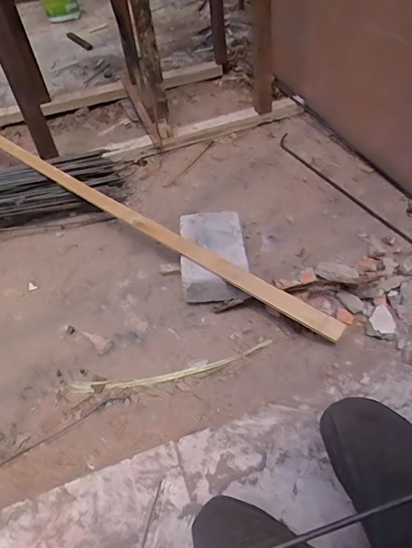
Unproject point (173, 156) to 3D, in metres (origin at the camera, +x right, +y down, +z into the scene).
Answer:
(-0.146, -0.523, 1.850)

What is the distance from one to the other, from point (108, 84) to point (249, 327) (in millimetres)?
1639

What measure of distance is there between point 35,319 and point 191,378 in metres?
0.56

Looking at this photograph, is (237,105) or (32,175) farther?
(237,105)

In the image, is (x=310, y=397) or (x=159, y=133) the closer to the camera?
(x=310, y=397)

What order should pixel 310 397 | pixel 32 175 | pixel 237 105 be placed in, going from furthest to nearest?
pixel 237 105, pixel 32 175, pixel 310 397

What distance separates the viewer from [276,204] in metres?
1.55

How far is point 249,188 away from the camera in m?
1.63

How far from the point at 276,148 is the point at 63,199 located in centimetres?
89.1

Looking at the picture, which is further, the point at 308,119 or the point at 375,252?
the point at 308,119

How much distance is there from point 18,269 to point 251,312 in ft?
2.73

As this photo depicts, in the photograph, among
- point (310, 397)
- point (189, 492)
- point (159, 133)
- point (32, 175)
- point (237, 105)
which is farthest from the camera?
point (237, 105)

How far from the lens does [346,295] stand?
1.18 m

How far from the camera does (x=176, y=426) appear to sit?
3.200 feet

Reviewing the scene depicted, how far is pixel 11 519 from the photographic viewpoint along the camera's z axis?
87.4cm

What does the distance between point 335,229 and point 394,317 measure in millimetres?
408

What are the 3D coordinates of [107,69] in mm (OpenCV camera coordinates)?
(-576, -1201, 2429)

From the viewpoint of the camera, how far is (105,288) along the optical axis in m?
1.37

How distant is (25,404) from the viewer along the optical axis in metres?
1.12

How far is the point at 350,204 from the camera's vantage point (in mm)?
1468

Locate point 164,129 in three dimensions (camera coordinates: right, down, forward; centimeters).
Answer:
(-17.9, -62.6, 179.2)

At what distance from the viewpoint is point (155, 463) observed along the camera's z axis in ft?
2.99

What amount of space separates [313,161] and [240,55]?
3.454 ft
